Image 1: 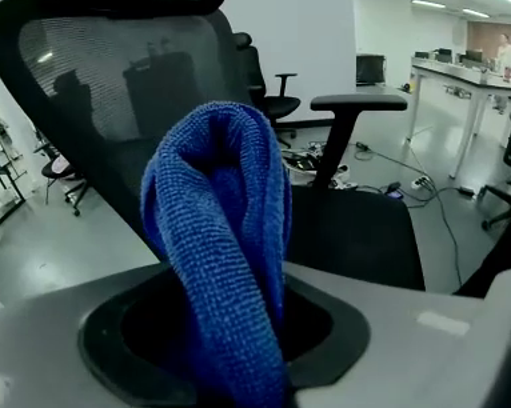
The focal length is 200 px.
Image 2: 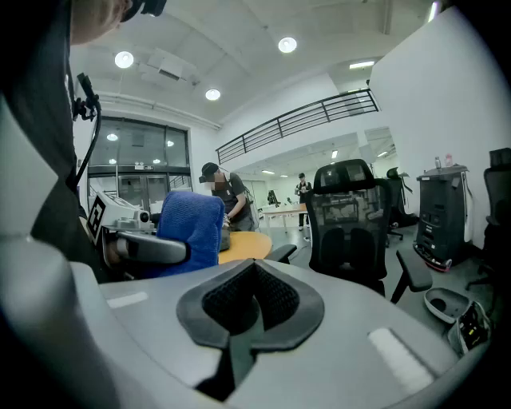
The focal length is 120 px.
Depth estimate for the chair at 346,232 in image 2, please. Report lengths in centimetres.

around 57.2 centimetres

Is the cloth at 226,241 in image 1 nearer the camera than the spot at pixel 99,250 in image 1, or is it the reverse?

the cloth at 226,241 in image 1

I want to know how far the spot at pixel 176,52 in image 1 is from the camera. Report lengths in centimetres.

around 26.1 centimetres

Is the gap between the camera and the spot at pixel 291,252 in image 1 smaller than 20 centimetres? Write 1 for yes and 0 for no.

0

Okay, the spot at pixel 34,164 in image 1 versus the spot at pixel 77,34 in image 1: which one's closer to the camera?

the spot at pixel 77,34 in image 1

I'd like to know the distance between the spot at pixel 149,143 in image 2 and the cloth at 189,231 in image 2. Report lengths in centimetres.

around 515.8 centimetres

